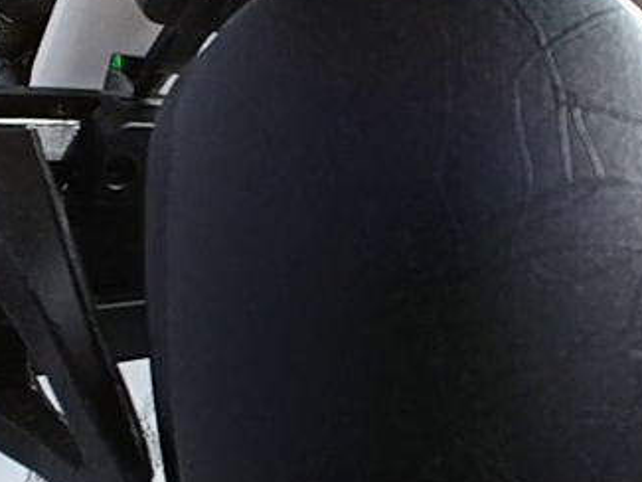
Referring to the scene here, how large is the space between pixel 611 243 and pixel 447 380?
21 mm

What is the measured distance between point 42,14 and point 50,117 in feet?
0.190

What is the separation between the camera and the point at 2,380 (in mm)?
132

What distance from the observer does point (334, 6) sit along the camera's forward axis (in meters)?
0.068

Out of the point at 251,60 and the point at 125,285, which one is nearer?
the point at 251,60

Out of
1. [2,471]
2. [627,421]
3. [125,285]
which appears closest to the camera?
[627,421]

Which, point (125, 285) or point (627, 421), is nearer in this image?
point (627, 421)

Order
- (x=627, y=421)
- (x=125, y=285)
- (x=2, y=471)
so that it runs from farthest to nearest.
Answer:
(x=2, y=471), (x=125, y=285), (x=627, y=421)

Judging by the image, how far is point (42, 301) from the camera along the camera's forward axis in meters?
0.103

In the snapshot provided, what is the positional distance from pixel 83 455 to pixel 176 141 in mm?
56

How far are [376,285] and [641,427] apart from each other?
31mm

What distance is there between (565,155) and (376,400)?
0.101 ft

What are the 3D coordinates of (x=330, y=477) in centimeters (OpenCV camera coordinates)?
(0.1, 2.4, 6.6)

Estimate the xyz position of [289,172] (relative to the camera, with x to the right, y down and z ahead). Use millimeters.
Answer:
(-3, -7, 68)

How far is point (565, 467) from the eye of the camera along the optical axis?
6.2cm

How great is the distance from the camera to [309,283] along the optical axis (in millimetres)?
67

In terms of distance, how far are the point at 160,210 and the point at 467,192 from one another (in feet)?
0.117

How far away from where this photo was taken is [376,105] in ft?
0.216

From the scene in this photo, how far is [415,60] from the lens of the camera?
65 millimetres

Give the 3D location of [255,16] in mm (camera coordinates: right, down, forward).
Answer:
(-8, -25, 71)

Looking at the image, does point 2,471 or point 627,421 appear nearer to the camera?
point 627,421

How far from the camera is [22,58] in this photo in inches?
7.70

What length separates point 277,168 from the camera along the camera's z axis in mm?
68
